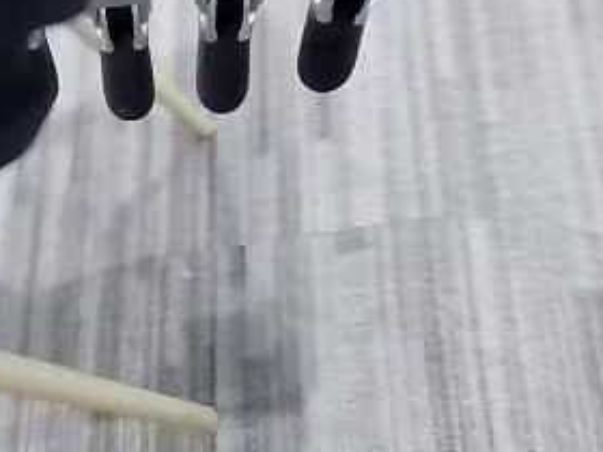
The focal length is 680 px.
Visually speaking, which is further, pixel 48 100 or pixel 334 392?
pixel 334 392

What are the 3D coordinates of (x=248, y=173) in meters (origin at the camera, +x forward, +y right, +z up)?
(0.760, -0.058, 0.058)

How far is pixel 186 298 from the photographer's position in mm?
731

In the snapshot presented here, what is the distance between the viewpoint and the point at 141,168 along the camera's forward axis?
0.809 meters

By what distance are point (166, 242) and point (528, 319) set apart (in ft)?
1.174

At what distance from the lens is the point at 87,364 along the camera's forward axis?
74.1cm

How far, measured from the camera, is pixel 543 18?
738 mm

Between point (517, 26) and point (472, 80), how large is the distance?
68mm

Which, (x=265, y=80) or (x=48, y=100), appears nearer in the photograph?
(x=48, y=100)

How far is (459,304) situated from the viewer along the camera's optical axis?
659 mm

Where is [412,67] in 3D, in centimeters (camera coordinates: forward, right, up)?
(75.0, 10.7, 16.2)

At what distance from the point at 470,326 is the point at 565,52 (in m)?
0.274

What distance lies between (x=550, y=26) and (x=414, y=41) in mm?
118

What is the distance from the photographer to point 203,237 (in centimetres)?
75.1

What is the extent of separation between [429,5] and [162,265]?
15.45 inches

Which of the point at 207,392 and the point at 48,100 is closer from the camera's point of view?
the point at 48,100

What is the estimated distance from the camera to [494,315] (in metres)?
0.650

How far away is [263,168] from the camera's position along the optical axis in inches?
29.84

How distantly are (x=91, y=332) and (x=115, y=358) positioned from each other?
0.047m

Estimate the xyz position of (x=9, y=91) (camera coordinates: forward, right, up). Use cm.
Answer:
(5.9, -2.7, 1.3)

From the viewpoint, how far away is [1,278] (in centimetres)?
82.6
